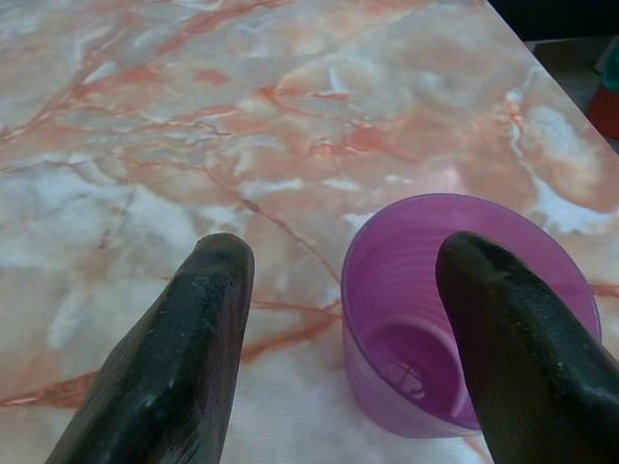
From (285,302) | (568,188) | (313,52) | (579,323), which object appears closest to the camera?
(579,323)

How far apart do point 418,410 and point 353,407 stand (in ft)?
0.253

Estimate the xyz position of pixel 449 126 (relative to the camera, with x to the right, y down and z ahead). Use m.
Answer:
(0.099, -0.075, 0.297)

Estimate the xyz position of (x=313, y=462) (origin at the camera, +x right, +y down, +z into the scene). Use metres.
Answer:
(0.002, 0.096, 0.176)

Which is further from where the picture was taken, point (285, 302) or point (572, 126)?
point (572, 126)

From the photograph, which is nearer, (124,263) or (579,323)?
(579,323)

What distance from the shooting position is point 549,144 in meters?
0.290

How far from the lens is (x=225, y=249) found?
0.273 feet

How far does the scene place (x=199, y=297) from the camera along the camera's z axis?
0.227ft

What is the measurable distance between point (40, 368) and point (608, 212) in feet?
1.062

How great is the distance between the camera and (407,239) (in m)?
0.144

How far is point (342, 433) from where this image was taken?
182mm

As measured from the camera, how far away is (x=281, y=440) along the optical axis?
0.180 meters

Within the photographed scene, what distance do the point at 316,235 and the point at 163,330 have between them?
177mm

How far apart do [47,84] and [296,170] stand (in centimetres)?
20.5

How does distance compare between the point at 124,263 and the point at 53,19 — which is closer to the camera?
the point at 124,263

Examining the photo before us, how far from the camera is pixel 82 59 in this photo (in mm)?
334

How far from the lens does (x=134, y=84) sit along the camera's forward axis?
1.040 ft

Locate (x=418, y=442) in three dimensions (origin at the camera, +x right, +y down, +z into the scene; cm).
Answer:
(4.7, 9.1, 18.0)

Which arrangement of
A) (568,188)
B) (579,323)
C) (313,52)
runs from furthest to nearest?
(313,52)
(568,188)
(579,323)

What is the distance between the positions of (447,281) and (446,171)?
0.193m

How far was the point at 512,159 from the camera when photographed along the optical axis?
0.280 meters
